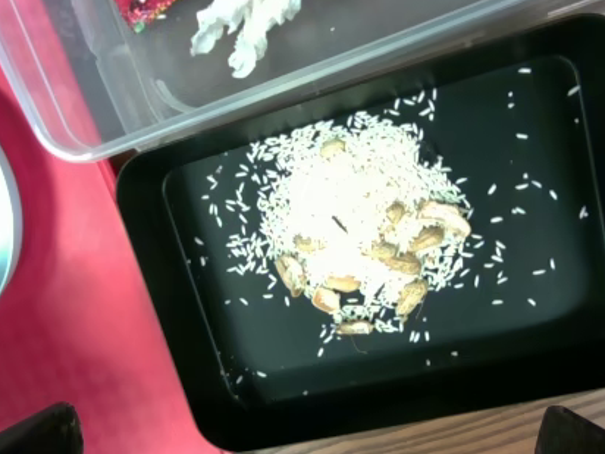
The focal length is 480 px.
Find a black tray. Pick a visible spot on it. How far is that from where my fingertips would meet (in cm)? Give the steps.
Where the fingertips would meet: at (307, 428), depth ≈ 9.5 cm
Black tray: at (592, 341), depth ≈ 28.0 cm
Forward = object depth − fingertip depth = 28.0 − 9.5 = 18.5 cm
Right of the fingertips ≈ 16.8 cm
Down from the fingertips ≈ 1.7 cm
Distance = √(forward² + right² + down²) = √(18.5² + 16.8² + 1.7²) = 25.0 cm
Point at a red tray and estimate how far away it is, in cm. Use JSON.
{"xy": [66, 344], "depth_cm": 33.1}
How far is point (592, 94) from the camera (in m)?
0.247
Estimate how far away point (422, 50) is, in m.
0.251
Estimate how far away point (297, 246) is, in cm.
29.0
